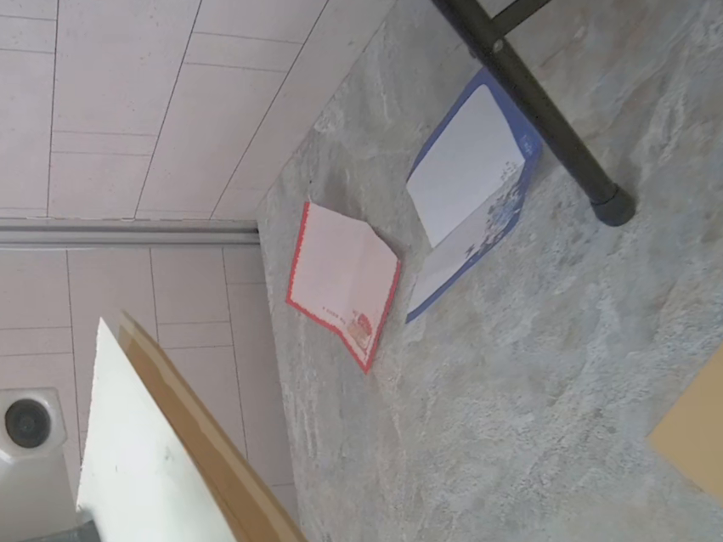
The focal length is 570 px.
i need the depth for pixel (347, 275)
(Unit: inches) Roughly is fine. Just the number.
27
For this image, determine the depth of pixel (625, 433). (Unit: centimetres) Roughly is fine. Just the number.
44
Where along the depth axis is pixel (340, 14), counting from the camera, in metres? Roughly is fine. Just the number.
0.65
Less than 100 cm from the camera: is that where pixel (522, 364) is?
Yes.
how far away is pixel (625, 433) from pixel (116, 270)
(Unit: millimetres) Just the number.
670
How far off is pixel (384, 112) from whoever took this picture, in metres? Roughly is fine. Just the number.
0.67
